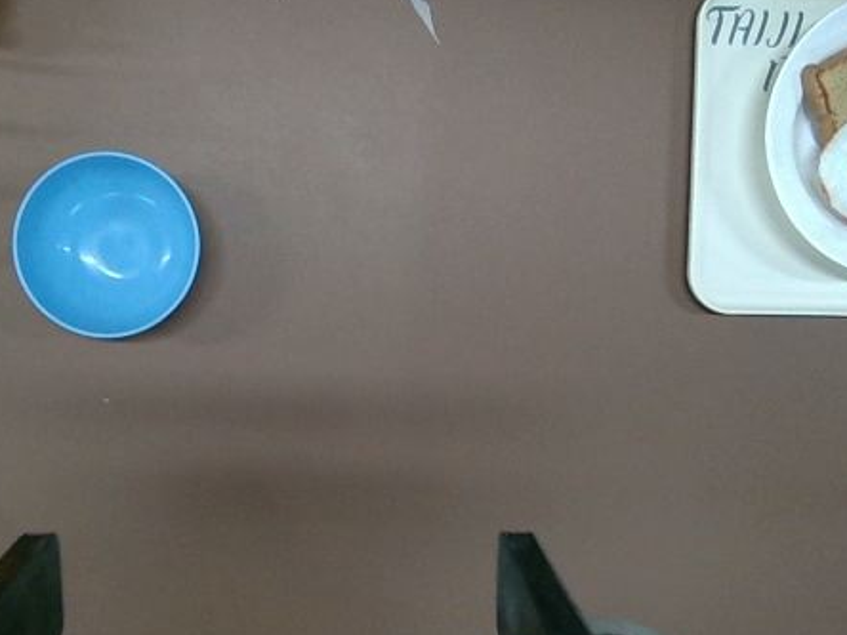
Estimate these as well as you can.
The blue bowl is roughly 0.133 meters across.
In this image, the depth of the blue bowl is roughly 0.568 meters.
